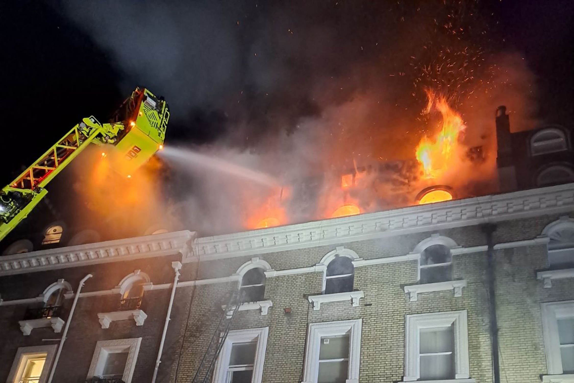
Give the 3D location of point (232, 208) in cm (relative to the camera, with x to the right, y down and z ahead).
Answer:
(-231, 73, 2478)

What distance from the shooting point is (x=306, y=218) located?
23.1 m

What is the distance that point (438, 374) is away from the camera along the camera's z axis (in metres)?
15.6

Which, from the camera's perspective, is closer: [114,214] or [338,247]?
[338,247]

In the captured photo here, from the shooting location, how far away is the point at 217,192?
2544 cm

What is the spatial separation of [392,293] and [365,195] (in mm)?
6350

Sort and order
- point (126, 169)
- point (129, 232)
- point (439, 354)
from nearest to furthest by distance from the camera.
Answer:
1. point (439, 354)
2. point (126, 169)
3. point (129, 232)

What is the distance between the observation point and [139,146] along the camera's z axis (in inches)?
742

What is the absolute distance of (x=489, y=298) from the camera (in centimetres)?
1593

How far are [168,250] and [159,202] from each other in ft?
13.7

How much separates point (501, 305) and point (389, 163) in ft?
29.9

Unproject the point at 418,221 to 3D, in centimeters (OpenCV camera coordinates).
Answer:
(409, 93, 1831)

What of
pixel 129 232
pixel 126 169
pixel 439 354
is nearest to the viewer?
pixel 439 354

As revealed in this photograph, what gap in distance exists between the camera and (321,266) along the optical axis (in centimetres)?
1900

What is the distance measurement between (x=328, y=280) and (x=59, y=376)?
9.93 m

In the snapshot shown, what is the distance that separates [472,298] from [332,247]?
4.91m

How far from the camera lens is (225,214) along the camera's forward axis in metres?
24.5

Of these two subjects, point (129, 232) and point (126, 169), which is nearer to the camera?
point (126, 169)

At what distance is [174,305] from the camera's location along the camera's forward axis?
20.3 metres

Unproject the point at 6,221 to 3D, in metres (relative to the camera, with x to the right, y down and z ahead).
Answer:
(-7.51, 0.80, 15.79)

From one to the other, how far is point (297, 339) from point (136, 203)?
37.0 feet

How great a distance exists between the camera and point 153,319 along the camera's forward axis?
66.5ft

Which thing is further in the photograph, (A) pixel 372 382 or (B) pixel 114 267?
(B) pixel 114 267
